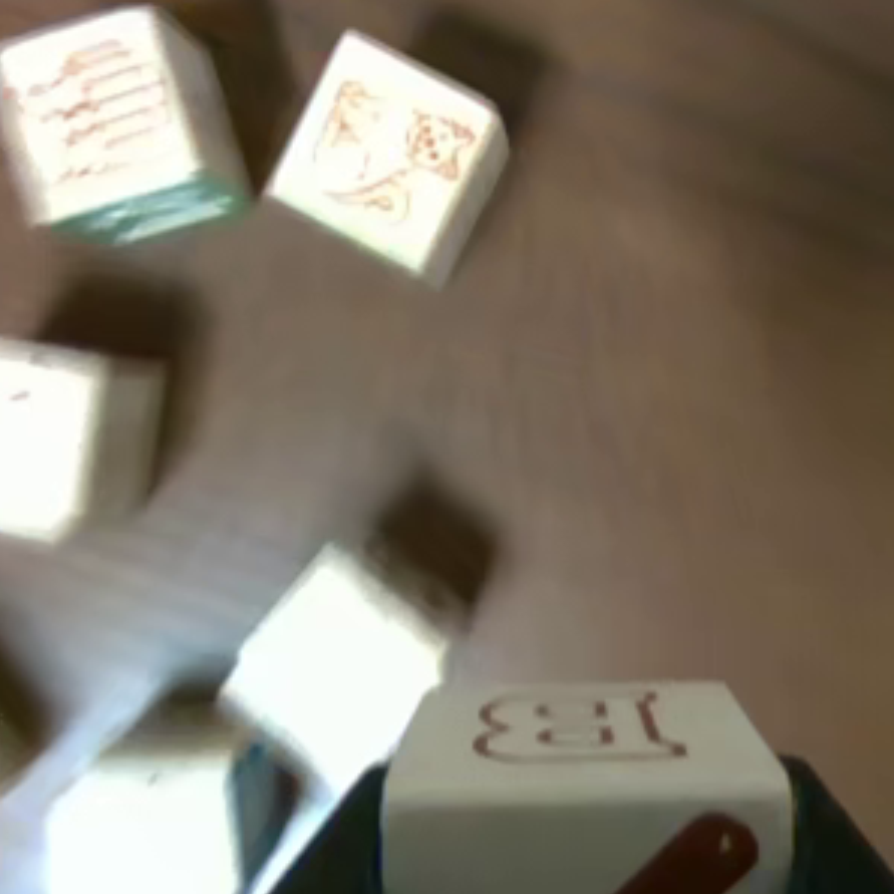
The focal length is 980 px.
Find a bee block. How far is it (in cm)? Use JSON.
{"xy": [103, 85], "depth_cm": 17.6}
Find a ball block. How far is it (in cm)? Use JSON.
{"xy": [395, 149], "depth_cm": 17.5}
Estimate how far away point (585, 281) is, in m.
0.207
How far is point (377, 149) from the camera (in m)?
0.175
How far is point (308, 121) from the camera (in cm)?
17.5
